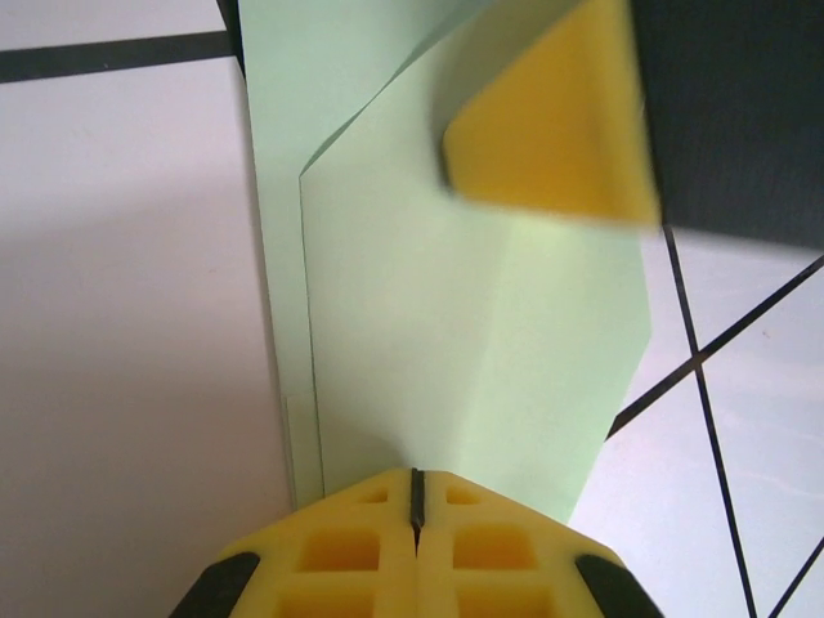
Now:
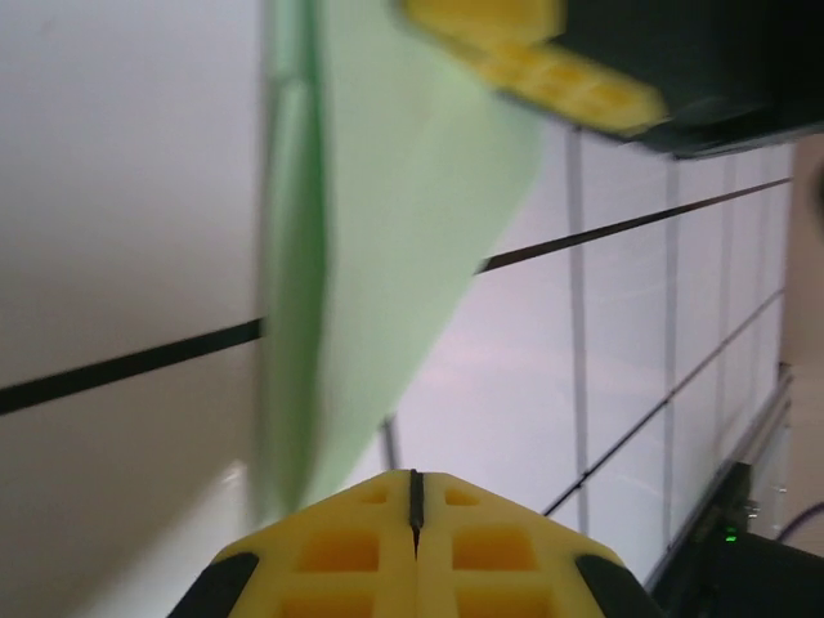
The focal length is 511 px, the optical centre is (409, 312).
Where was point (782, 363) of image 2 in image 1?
out of view
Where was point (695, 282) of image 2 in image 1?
out of view
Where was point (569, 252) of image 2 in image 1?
[691, 379]
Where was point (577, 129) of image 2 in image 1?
[676, 227]
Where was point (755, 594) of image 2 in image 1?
out of view
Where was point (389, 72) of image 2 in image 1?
[407, 298]
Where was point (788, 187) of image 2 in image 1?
out of view
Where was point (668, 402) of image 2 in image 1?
out of view
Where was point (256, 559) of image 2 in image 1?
on the gripper
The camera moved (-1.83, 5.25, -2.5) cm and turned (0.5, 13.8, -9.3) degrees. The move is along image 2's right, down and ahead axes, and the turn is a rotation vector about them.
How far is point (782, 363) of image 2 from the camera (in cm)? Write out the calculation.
In image 1: out of view, so can't triangulate
Estimated depth: about 55.7 cm
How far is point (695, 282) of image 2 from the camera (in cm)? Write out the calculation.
In image 1: out of view, so can't triangulate
Estimated depth: about 29.3 cm
